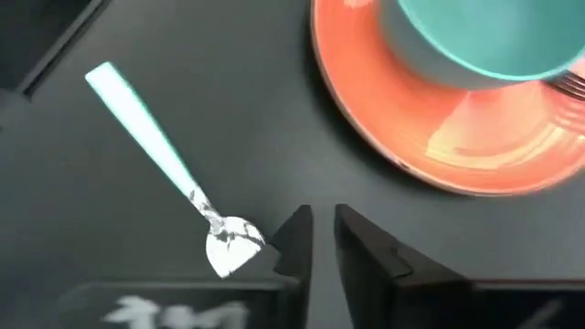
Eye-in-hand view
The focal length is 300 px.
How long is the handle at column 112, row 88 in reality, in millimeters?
About 150 millimeters.
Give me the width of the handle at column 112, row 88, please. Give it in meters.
Best guess: 0.017 meters.
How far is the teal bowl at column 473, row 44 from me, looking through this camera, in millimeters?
225 millimeters or so.
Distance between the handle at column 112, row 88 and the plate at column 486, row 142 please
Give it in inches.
It comes to 11.2 inches.
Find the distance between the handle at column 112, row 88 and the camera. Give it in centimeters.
Looks like 21.7 centimeters.
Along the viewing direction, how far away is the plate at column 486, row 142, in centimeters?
Its depth is about 22.5 centimeters.
